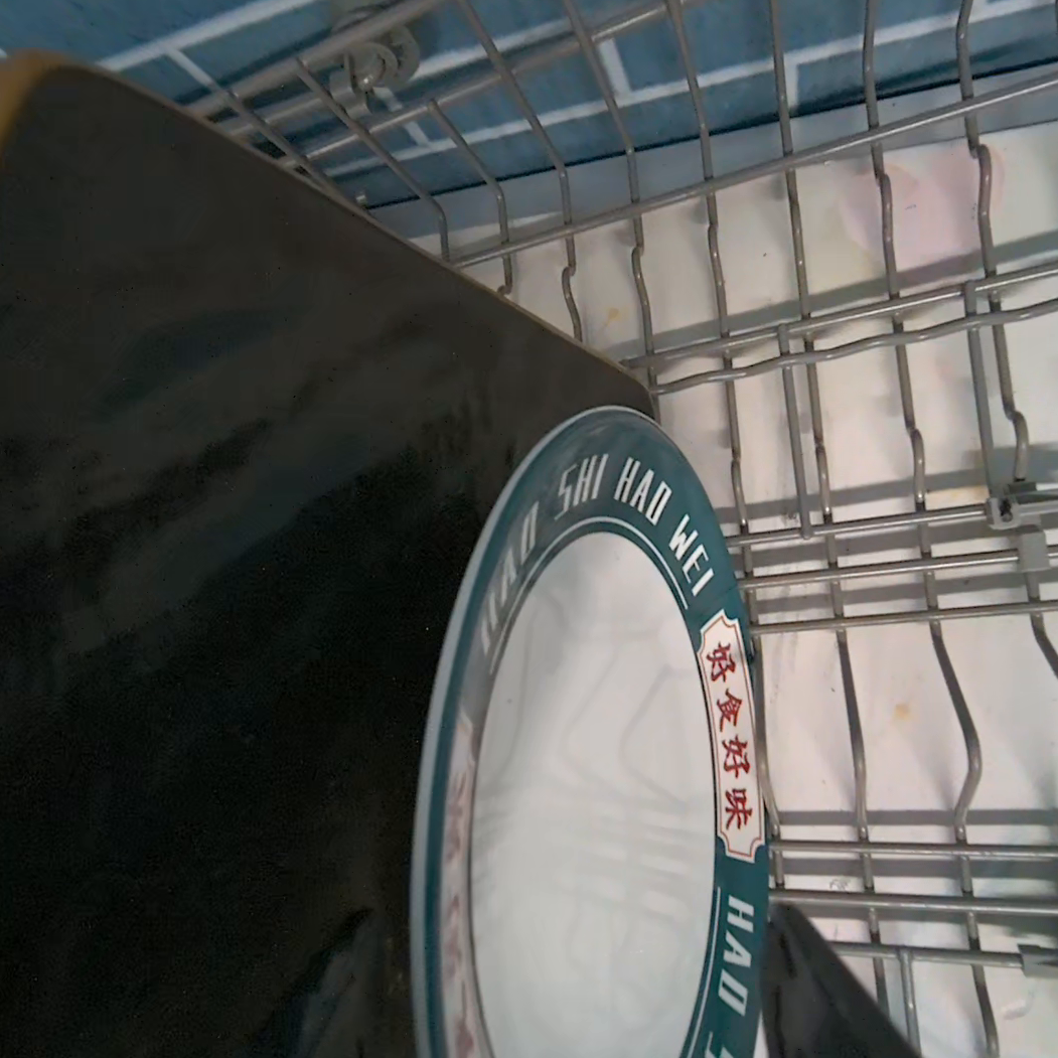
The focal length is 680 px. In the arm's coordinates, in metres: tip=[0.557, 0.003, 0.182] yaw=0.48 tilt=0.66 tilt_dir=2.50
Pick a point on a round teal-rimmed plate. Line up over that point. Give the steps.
Round teal-rimmed plate: at (597, 672)
Going straight down, the gripper lands at: (688, 766)
Offset right in the picture ≈ -0.016 m
Offset up in the picture ≈ 0.026 m
Picture right, in the arm's axes = (cos(yaw), sin(yaw)) = (cos(0.48), sin(0.48)) = (0.887, 0.462)
Picture up, in the arm's axes = (-sin(yaw), cos(yaw)) = (-0.462, 0.887)
Move = offset right × picture right + offset up × picture up = -0.016 × (0.887, 0.462) + 0.026 × (-0.462, 0.887) = (-0.026, 0.016) m
Goal = tip + move = (0.557, 0.003) + (-0.026, 0.016) = (0.531, 0.019) m
Distance to move = √((-0.026)² + 0.016²) = 0.031 m
Lined up before the move (within 0.02 m)? 0.031 ≥ 0.02, so no
